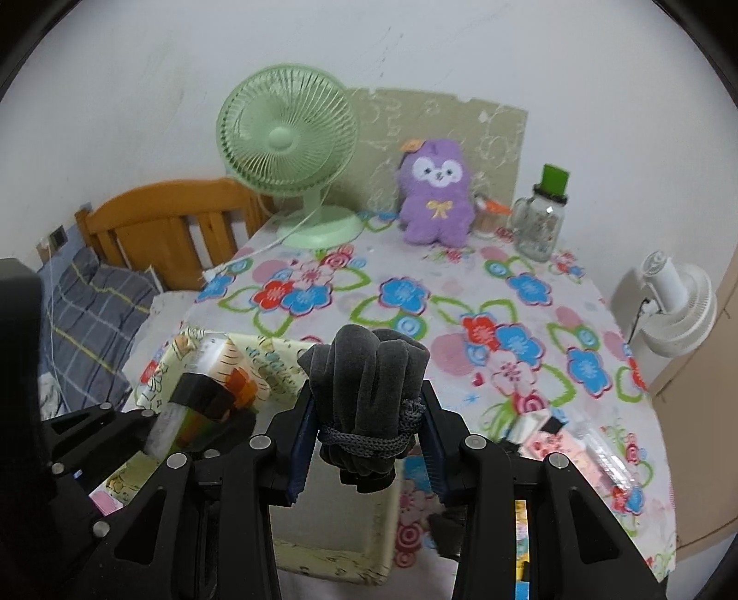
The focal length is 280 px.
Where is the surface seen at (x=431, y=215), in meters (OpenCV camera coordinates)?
(0.114, -0.178, 0.473)

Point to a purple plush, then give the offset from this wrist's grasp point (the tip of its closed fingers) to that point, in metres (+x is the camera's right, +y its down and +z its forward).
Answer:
(436, 184), offset (0.124, -0.272, 0.330)

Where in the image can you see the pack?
(208, 382)

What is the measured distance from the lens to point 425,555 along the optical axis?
16.7 cm

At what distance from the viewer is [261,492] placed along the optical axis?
6.3 cm

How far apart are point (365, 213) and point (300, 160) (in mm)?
275

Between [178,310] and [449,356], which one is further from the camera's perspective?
[178,310]

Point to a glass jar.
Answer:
[540,226]

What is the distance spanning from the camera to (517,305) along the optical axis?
0.385 metres

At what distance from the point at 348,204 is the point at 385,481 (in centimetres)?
61.7

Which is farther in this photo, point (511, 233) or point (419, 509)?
point (511, 233)

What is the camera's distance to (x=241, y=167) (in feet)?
1.208

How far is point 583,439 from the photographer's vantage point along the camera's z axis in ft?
0.738

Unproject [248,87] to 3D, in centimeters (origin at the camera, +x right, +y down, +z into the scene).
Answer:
(-16.5, -32.0, 27.5)

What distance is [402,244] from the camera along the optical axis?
0.513 m

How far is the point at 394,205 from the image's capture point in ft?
2.007

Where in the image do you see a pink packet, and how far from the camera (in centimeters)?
(568,447), 19.2 centimeters

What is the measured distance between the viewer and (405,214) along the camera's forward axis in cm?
49.8

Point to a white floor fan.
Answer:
(673, 309)

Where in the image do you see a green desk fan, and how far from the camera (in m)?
(288, 138), 0.326 m

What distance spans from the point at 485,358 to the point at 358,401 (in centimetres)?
26.7

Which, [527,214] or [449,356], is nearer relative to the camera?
[449,356]

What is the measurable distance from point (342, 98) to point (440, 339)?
0.354 m
